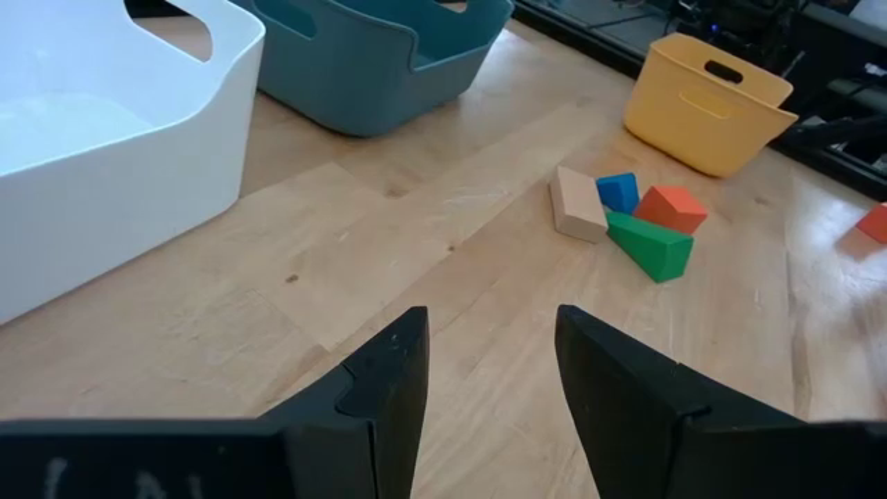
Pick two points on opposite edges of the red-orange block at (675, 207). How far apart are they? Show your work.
Real span ≈ 4.0 cm
Opposite edges: (644, 197), (704, 217)
Span in the image = √((704 - 644)² + (217 - 197)²) = 63 px
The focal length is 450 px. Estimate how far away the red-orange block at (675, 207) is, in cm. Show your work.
Distance = focal length · real span / span in the image = 450 · 4.0 / 63 = 28.6 cm
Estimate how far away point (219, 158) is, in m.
0.183
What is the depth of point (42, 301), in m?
0.149
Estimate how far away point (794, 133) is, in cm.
57.0
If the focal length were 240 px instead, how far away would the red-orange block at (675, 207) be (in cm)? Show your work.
Distance = focal length · real span / span in the image = 240 · 4.0 / 63 = 15.2 cm
